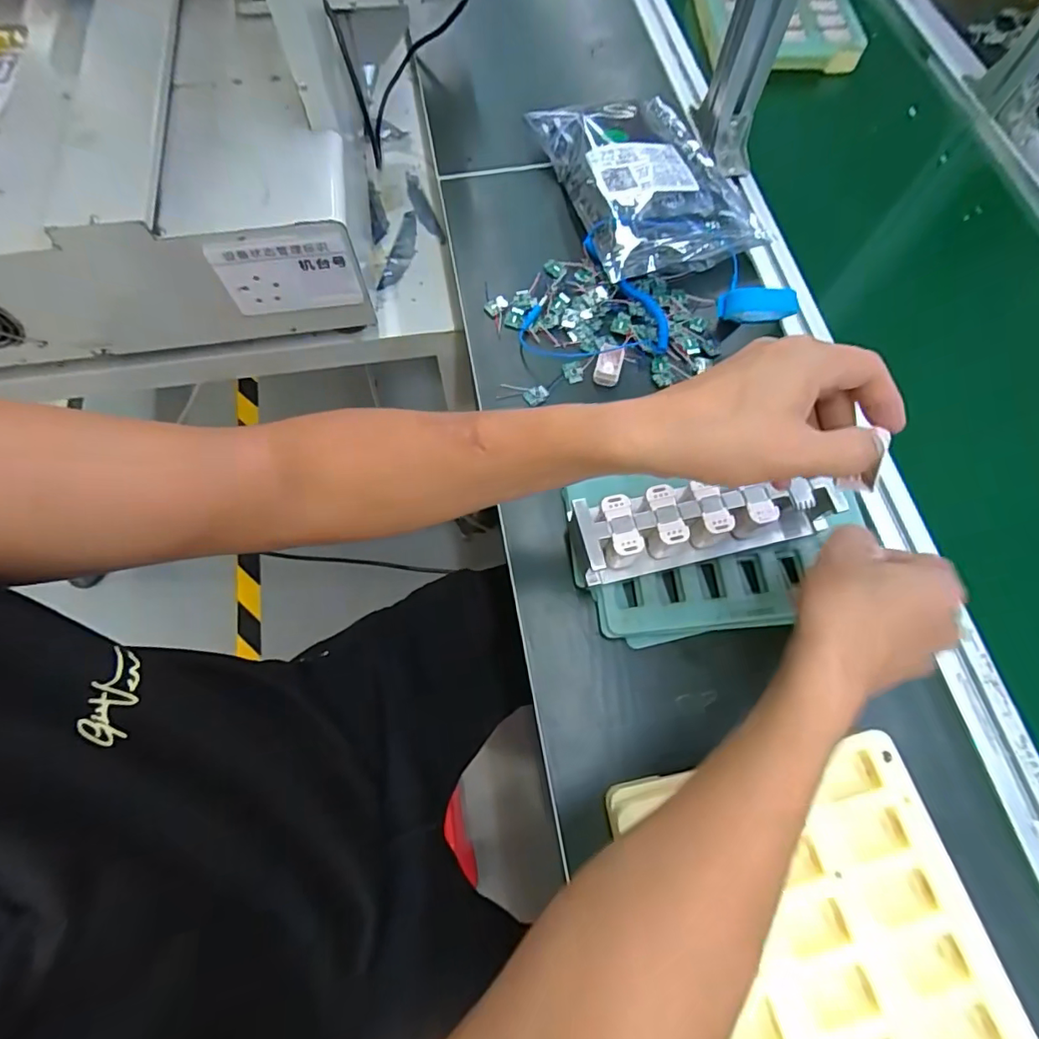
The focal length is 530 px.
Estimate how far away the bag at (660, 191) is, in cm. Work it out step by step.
Opposite edges: (526, 116), (764, 241)
True size ≈ 27.8 cm
Apparent size = √((764 - 526)² + (241 - 116)²) = 269 px
Depth = focal length × true size / apparent size = 530 × 27.8 / 269 = 54.8 cm
